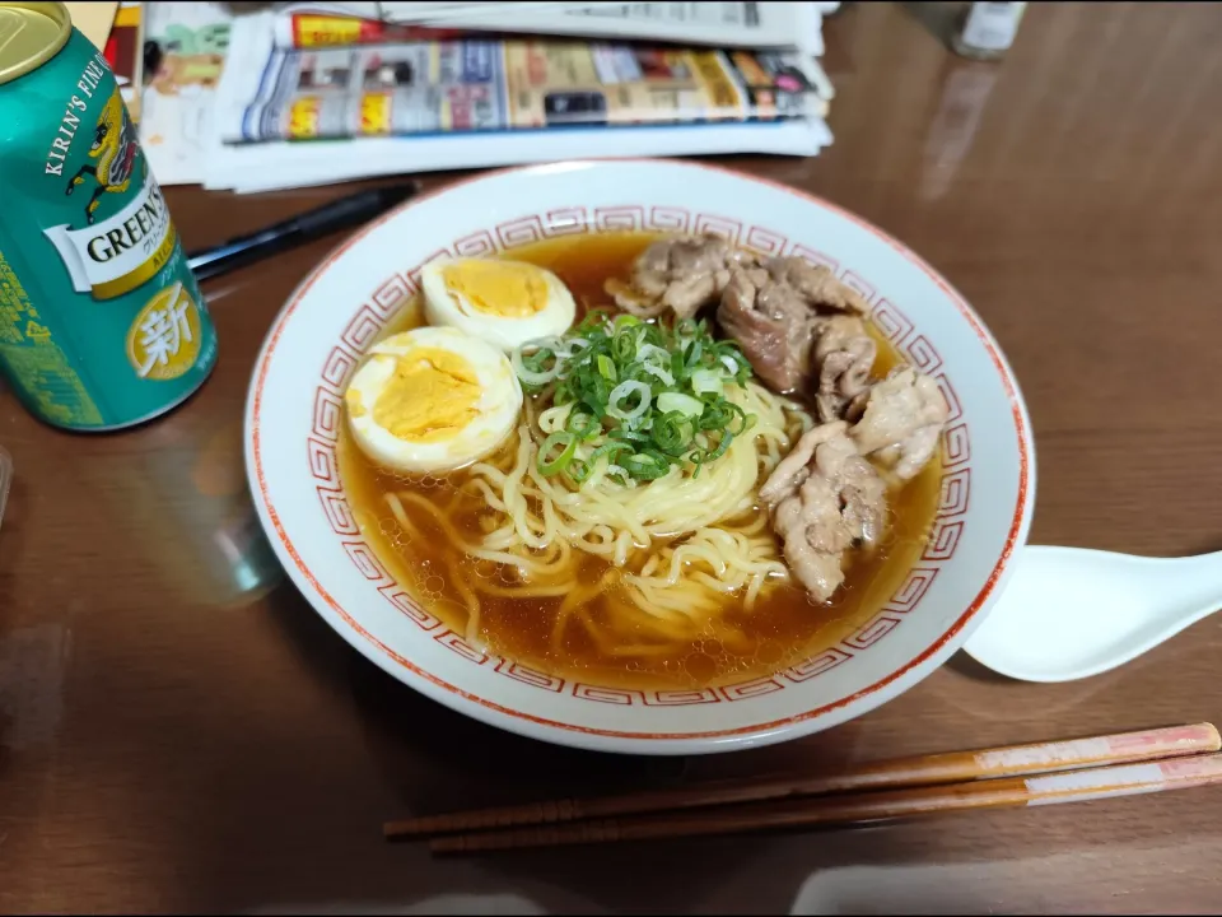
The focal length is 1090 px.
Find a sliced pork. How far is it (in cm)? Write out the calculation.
Position in the image: (824, 506)
Opposite edges: (816, 600), (830, 423)
Apparent span = √((830 − 816)² + (600 − 423)²) = 178 px
Actual span ≈ 4.9 cm
Distance from the camera = focal length × actual span ÷ apparent span = 1090 × 4.9 ÷ 178 = 30.0 cm
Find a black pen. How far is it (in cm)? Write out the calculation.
Position in the image: (299, 229)
Opposite edges: (192, 270), (419, 186)
Apparent span = √((419 − 192)² + (270 − 186)²) = 242 px
Actual span ≈ 8.2 cm
Distance from the camera = focal length × actual span ÷ apparent span = 1090 × 8.2 ÷ 242 = 36.9 cm
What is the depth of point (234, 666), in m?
0.275
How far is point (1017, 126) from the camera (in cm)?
45.2
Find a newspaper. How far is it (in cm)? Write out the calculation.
Position in the image: (508, 91)
Opposite edges: (223, 116), (814, 85)
Apparent span = √((814 − 223)² + (116 − 85)²) = 592 px
Actual span ≈ 23.1 cm
Distance from the camera = focal length × actual span ÷ apparent span = 1090 × 23.1 ÷ 592 = 42.5 cm
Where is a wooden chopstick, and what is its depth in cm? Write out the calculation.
Position in the image: (835, 781)
Opposite edges: (383, 832), (1217, 736)
Apparent span = √((1217 − 383)² + (832 − 736)²) = 840 px
Actual span ≈ 19.8 cm
Distance from the camera = focal length × actual span ÷ apparent span = 1090 × 19.8 ÷ 840 = 25.7 cm
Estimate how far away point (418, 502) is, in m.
0.307
